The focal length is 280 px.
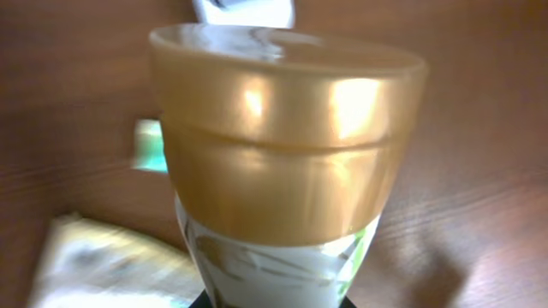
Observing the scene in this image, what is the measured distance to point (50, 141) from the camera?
1.024 feet

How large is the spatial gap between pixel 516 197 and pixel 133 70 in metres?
0.557

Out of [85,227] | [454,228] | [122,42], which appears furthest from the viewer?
[454,228]

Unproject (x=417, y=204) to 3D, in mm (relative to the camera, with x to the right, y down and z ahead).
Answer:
(196, 68, 381)

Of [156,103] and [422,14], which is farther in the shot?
[422,14]

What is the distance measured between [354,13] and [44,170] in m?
0.429

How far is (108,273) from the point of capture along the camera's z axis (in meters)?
0.291

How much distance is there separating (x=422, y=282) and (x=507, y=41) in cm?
37.7

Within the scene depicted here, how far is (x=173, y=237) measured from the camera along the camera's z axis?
1.082 feet

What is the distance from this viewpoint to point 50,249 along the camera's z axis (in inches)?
12.14

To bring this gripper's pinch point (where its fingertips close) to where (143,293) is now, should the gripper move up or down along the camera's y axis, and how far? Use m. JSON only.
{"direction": "down", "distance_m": 0.113}

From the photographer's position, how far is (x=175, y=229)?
1.085ft

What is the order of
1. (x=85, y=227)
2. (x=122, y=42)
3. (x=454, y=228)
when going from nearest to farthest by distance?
(x=85, y=227) < (x=122, y=42) < (x=454, y=228)

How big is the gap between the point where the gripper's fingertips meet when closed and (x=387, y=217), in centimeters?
32.1

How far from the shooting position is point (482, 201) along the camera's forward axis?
398mm

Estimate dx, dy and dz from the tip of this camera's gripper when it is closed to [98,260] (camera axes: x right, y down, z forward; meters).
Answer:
(-0.186, 0.078, 0.195)

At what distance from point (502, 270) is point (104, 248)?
527 mm

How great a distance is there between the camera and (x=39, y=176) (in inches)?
12.17

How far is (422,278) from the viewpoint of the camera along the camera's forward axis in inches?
14.95

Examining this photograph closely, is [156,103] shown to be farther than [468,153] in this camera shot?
No

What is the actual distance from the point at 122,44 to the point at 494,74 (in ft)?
1.683

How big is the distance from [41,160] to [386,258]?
43.9cm

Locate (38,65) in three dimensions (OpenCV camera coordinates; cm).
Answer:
(-26.9, -10.2, 31.2)

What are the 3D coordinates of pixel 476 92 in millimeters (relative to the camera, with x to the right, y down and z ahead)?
(293, -91, 401)

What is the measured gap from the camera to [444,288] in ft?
1.262

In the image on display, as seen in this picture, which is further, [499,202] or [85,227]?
[499,202]

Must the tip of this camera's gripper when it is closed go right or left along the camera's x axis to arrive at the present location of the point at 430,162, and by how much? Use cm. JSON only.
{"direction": "right", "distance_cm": 21.7}
